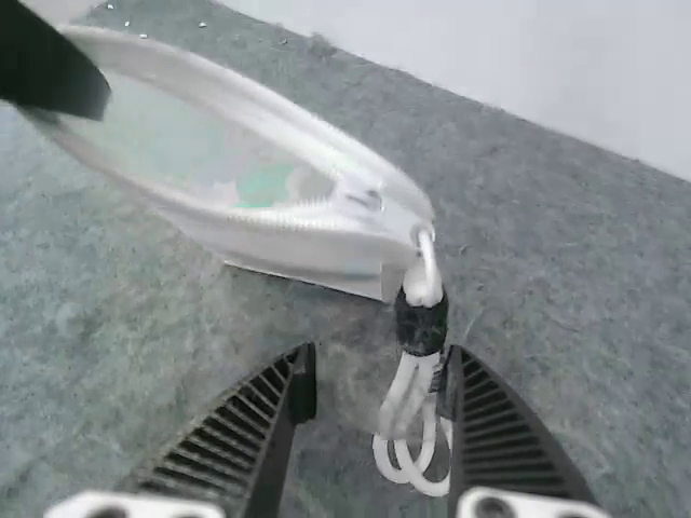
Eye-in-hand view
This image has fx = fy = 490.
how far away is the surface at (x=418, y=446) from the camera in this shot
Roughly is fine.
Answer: roughly 258 mm
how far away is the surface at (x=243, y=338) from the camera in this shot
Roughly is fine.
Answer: roughly 300 mm
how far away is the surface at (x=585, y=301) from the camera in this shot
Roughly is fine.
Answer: roughly 314 mm
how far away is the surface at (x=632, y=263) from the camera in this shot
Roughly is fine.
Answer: roughly 332 mm
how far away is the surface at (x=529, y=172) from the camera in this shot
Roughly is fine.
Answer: roughly 387 mm
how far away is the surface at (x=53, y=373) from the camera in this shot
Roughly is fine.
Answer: roughly 287 mm
